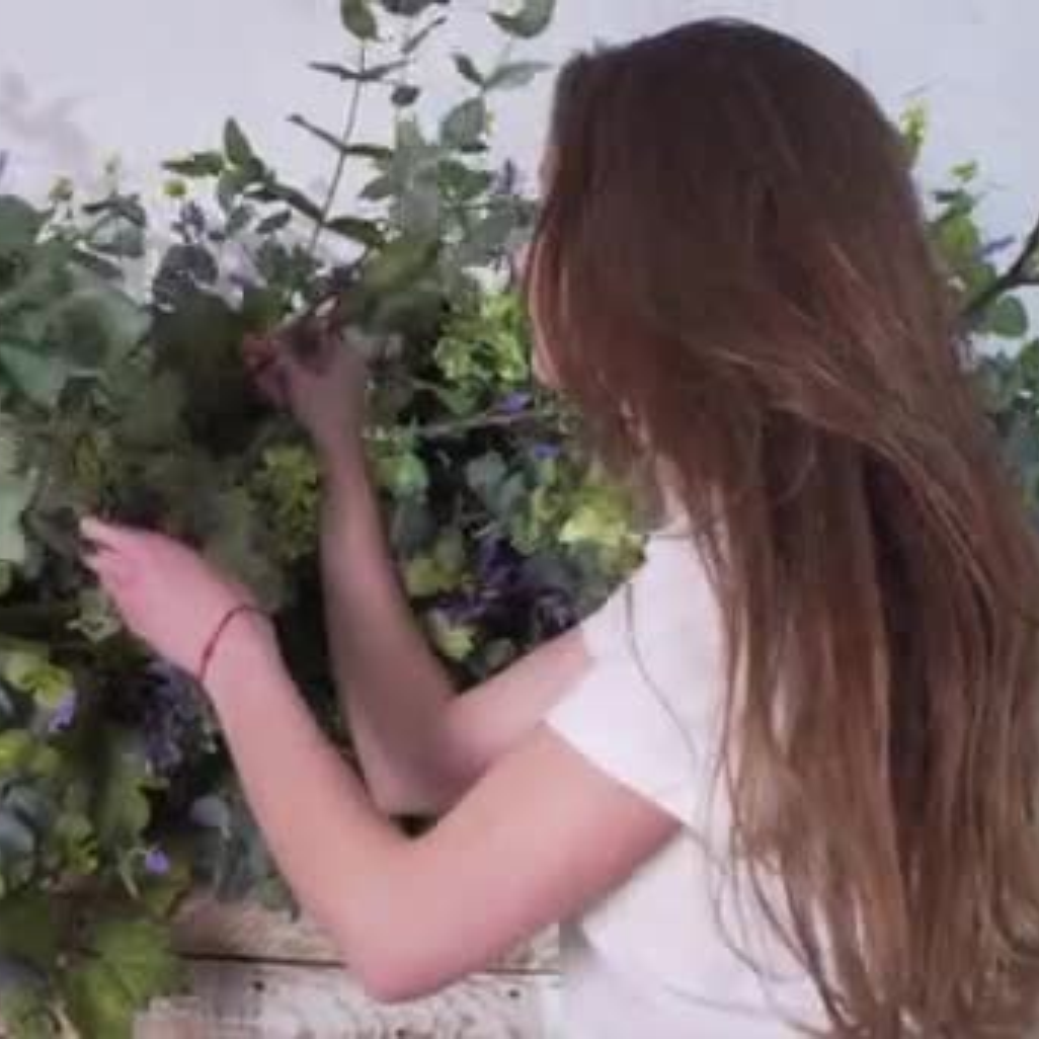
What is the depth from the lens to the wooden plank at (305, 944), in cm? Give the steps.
Opposite edges: (174, 925), (557, 944)
Real span across the view ≈ 16.4 cm
Span in pixels = √((557 - 174)² + (944 - 925)²) = 383 px
Focal length ≈ 2390 px
Depth = focal length · real span / span in pixels = 2390 · 16.4 / 383 = 102.3 cm
